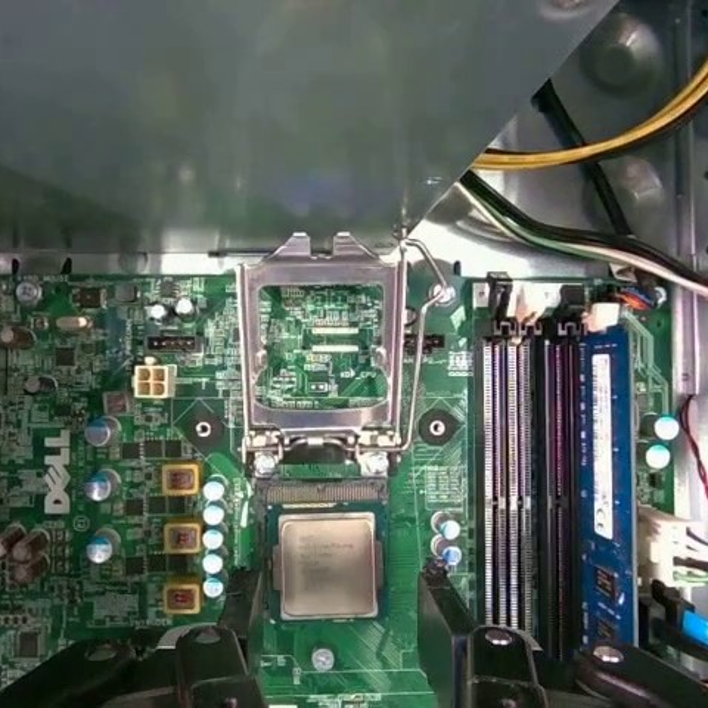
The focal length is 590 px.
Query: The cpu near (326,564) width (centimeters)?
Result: 3.2 centimeters
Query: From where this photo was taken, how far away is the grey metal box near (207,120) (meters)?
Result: 0.095 meters
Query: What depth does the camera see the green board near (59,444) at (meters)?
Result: 0.187 meters
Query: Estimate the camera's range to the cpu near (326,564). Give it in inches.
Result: 7.2 inches
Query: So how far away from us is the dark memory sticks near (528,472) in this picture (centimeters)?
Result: 18.7 centimeters
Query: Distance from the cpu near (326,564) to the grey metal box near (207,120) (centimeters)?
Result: 13.7 centimeters
